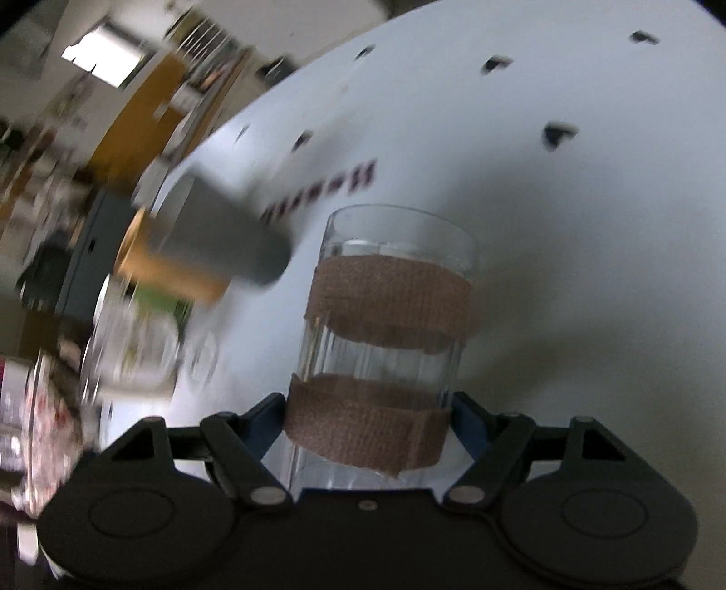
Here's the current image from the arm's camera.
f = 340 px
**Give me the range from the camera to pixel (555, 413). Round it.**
Looking through the camera, pixel (555, 413) is about 0.14 meters away.

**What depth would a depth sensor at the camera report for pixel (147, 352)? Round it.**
Looking through the camera, pixel (147, 352) is about 0.25 meters away.

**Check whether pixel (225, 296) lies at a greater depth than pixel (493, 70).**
Yes.

